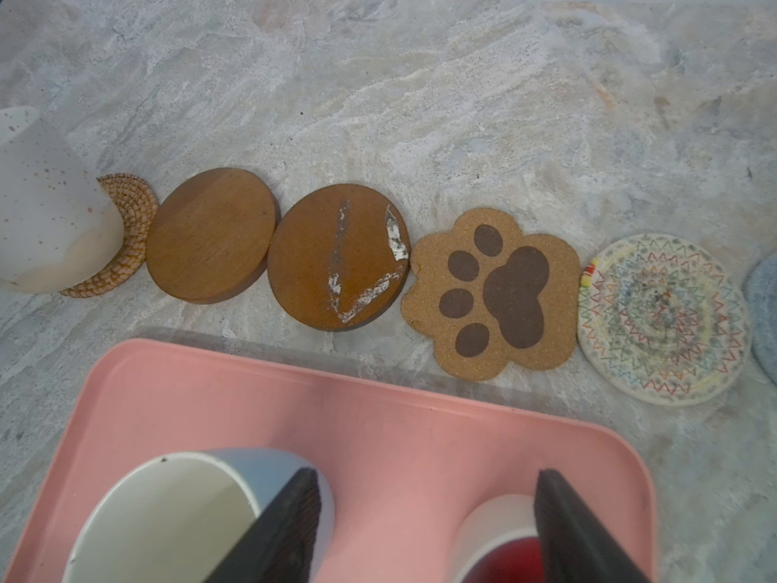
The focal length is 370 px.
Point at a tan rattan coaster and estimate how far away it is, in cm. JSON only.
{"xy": [127, 222], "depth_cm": 32.0}
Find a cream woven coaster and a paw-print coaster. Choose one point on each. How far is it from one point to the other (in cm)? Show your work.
Cream woven coaster: at (661, 318), depth ≈ 24.6 cm
Paw-print coaster: at (491, 297), depth ≈ 26.8 cm
Offset across the image ≈ 11.0 cm
Depth offset = 26.8 − 24.6 = 2.2 cm
Straight-line distance = √(offset across the image² + depth offset²) = √(11.0² + 2.2²) = 11.2 cm
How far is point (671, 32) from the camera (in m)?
0.329
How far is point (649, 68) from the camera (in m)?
0.320
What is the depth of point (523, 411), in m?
0.232
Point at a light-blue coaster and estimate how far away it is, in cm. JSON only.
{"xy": [767, 313], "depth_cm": 24.0}
